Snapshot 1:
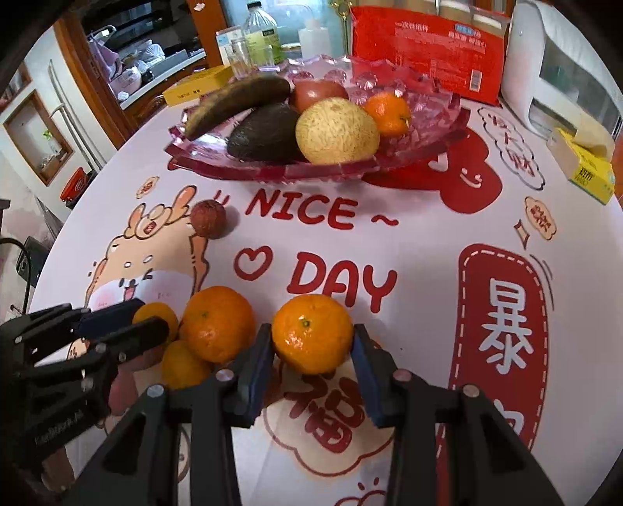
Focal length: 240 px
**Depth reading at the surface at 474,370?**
4.6 inches.

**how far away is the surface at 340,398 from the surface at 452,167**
9.1 inches.

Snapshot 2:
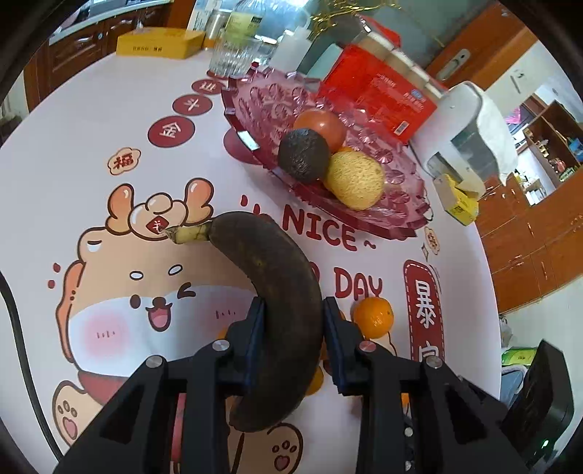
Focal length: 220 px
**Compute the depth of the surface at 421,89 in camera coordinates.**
13.5 inches.

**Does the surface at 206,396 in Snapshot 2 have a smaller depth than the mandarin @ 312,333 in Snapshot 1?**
Yes.

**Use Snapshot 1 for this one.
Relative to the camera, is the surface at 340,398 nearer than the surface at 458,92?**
Yes.

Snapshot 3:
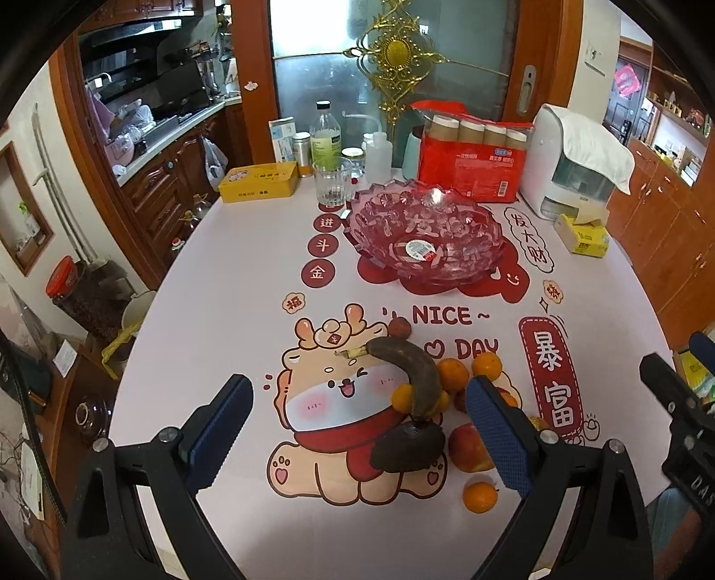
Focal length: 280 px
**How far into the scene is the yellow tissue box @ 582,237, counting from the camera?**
18.2 inches.

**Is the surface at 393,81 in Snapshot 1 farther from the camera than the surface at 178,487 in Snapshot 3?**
Yes.

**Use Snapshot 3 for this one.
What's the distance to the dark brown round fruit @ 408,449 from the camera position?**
9.8 inches.

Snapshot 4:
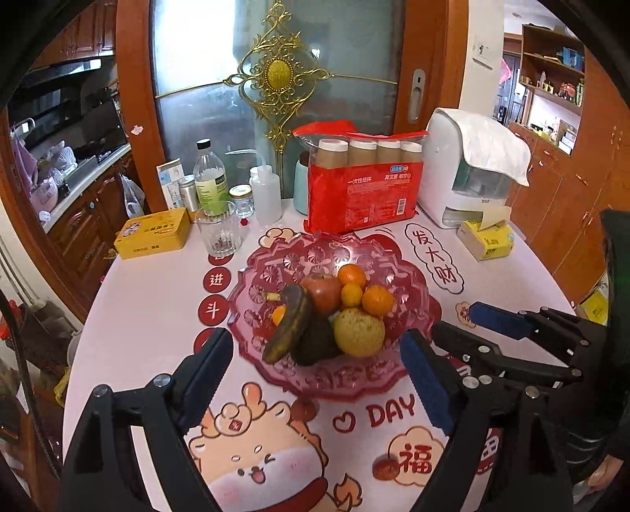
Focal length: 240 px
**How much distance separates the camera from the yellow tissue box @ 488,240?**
17.7 inches.

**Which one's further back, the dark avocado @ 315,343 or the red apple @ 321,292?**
The red apple.

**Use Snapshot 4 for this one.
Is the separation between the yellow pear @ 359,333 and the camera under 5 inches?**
No.

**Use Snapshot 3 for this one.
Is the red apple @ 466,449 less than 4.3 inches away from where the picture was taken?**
No.

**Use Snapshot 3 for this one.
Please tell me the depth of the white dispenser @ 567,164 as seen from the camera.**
17.0 inches.

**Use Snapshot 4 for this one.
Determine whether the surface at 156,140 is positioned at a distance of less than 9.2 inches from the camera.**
No.

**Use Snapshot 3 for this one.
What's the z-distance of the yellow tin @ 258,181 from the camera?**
21.9 inches.

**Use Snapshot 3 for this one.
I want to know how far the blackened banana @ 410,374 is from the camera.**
12.3 inches.

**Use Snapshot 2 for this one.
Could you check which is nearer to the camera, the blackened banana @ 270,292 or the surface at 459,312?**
The blackened banana @ 270,292.

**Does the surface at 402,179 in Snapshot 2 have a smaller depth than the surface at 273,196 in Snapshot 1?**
No.

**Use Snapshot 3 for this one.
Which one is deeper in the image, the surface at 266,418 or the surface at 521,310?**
The surface at 521,310.

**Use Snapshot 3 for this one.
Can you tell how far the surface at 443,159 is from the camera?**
19.1 inches.

